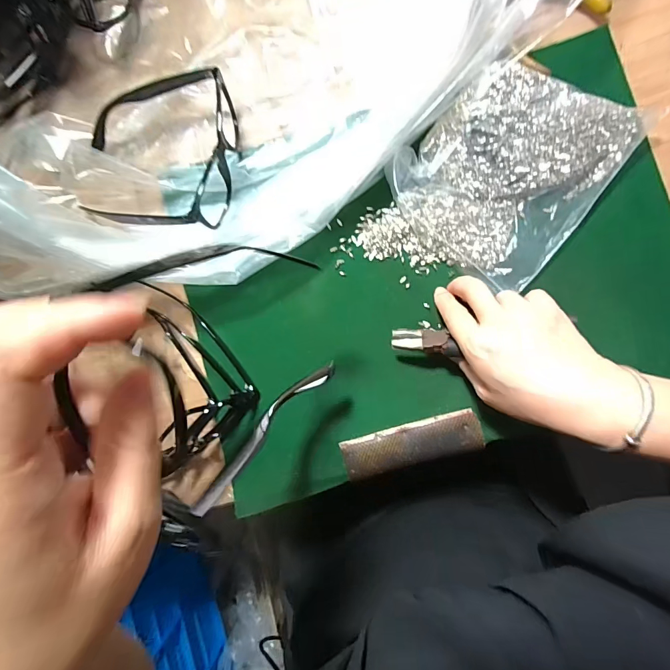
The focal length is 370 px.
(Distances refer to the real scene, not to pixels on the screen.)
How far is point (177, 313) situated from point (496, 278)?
0.963ft

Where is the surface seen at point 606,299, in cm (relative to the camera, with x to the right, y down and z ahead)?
(22.8, -3.0, 31.2)

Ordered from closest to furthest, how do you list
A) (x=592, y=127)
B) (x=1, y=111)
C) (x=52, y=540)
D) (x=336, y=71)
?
(x=52, y=540) < (x=592, y=127) < (x=336, y=71) < (x=1, y=111)

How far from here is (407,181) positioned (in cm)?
31.5

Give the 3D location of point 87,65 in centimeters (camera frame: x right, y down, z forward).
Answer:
(-25.5, -27.8, 38.3)

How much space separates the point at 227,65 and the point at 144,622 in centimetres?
76.2

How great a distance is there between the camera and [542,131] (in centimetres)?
30.0

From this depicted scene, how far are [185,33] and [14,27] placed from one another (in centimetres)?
15.6

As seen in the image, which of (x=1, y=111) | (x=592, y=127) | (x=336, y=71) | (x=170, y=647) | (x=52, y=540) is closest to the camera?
(x=52, y=540)

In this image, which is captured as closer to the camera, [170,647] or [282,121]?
[282,121]

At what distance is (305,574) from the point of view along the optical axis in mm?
429

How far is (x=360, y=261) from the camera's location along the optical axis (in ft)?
1.100

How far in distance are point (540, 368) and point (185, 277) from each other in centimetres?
27.3

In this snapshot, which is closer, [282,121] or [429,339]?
[429,339]

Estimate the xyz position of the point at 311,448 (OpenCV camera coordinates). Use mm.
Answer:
(-21, 101, 329)

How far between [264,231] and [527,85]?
241 millimetres

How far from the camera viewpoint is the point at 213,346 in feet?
1.129

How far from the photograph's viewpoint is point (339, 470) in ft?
1.065

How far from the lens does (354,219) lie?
338mm

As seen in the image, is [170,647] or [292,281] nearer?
[292,281]

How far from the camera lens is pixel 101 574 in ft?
0.354

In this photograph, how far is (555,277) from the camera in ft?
1.033

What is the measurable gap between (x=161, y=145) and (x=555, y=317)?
383mm
